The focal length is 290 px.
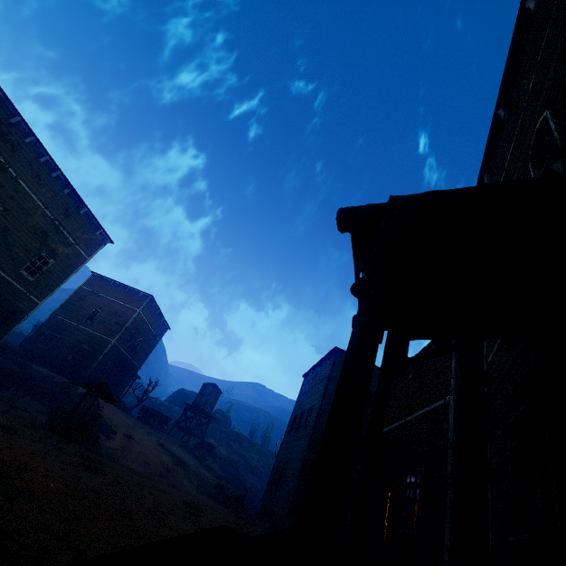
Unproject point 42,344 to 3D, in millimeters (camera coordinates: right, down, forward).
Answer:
(-25771, 6539, 31208)

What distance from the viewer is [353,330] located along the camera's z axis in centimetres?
185

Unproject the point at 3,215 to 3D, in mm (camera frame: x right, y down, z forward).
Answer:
(-14790, -3576, 15386)

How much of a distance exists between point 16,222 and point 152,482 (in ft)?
50.6

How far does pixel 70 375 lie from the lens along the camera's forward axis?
2758 cm

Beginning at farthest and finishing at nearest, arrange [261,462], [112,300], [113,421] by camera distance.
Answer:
[261,462], [112,300], [113,421]

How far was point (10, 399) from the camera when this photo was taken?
15.3m

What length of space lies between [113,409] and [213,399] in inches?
494

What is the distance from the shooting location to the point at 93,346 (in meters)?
29.3

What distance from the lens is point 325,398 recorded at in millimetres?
19016

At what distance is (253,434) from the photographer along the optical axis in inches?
2207

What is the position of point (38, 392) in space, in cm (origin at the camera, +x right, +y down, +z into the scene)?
(-1703, 764, 2023)

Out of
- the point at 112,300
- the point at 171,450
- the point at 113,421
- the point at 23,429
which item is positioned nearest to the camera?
the point at 23,429

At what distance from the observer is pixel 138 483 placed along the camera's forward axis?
9.08 m

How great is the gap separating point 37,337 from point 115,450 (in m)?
21.0

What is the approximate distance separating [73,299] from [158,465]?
76.6 feet

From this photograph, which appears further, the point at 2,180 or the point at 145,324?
the point at 145,324

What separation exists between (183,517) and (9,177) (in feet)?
60.0

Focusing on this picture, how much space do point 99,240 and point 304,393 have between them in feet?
65.2

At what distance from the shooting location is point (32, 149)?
1591 centimetres

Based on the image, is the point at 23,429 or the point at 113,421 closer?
the point at 23,429

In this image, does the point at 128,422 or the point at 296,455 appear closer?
the point at 296,455

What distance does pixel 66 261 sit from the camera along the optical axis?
62.3ft
